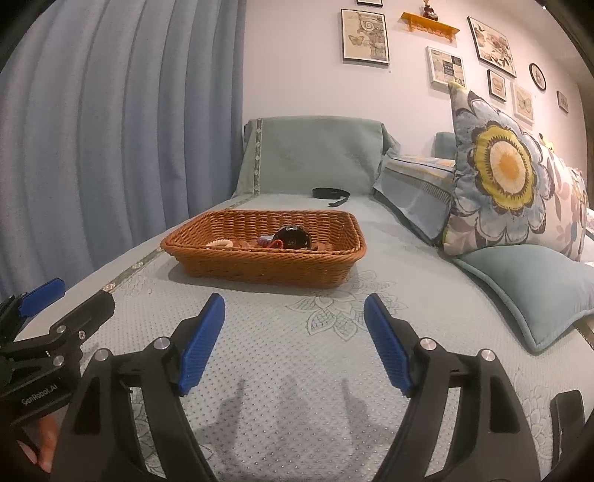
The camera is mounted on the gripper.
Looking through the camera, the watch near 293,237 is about 347 mm away.
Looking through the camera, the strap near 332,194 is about 1072 mm away.
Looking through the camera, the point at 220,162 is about 1118 mm away.
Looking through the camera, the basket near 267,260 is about 264 mm away.
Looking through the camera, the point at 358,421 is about 125 mm away.
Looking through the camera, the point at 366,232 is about 534 mm away.
